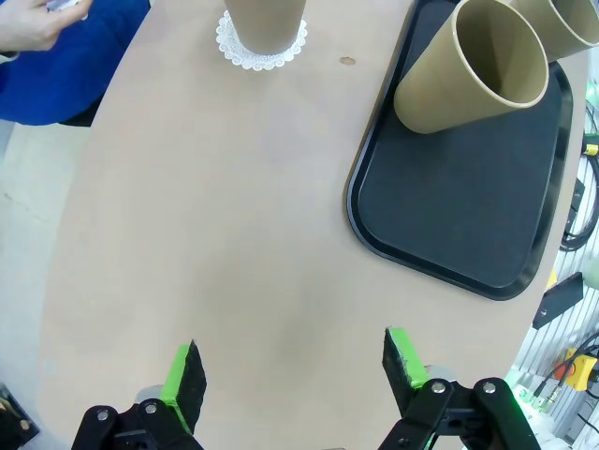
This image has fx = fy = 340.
### how far away is the point at x=103, y=211 from the tray at x=449, y=217
approx. 14.7 inches

### Looking at this photo, what's the depth of the tray at x=449, y=217?
approx. 13.6 inches

### Need depth of the point at x=147, y=105 from the camera.
approx. 12.6 inches

### Work out how far the point at x=103, y=211 is from the camera's viewpoint.
approx. 12.8 inches

### camera to the point at x=171, y=165 distance pls
approx. 12.8 inches

### Please verify whether the lens is less than 20 inches from the point at x=220, y=180. (Y/N)
Y

### Length of the straight line joining the point at x=147, y=105 and the point at x=557, y=135?
approx. 20.0 inches

